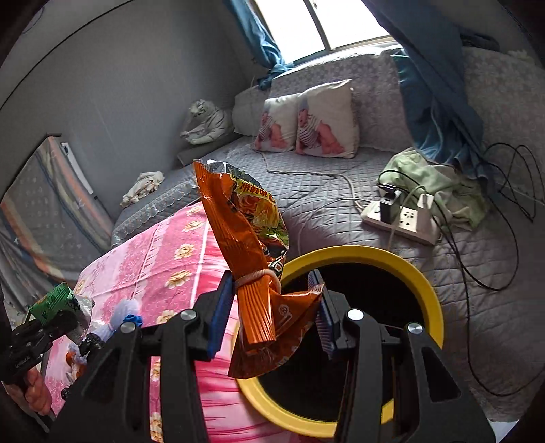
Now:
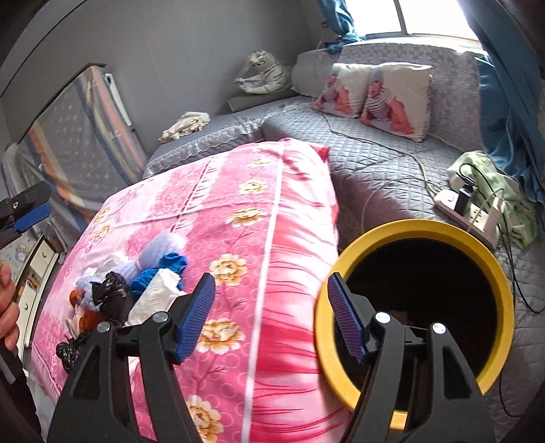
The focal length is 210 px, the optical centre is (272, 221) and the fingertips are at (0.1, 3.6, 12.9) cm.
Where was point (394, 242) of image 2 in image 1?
[309, 272]
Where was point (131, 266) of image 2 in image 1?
[106, 328]
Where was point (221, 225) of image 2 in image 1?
[162, 288]
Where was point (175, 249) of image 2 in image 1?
[132, 311]
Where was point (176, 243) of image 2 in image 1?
[133, 307]
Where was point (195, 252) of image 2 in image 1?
[147, 312]
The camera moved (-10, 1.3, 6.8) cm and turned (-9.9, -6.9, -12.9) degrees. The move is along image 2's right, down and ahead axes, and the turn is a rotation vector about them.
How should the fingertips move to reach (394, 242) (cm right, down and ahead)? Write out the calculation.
Same point in image 1: (309, 272)
Lens distortion: too large to triangulate
Depth ≈ 26.0 cm
Right of the camera ≈ 17.3 cm
Down from the camera ≈ 3.0 cm
Offset = (right, down, depth) − fingertips = (17.3, 3.0, 26.0) − (0.1, 3.6, 12.9) = (17.2, -0.6, 13.1) cm
Is that point where the fingertips would close? no
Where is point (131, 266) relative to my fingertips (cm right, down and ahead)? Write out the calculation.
Same point in image 1: (106, 328)
Lens distortion: too large to triangulate
Depth ≈ 25.2 cm
Right of the camera ≈ -20.5 cm
Down from the camera ≈ 6.6 cm
Offset = (right, down, depth) − fingertips = (-20.5, 6.6, 25.2) − (0.1, 3.6, 12.9) = (-20.6, 3.0, 12.3) cm
Is that point where the fingertips would close? no
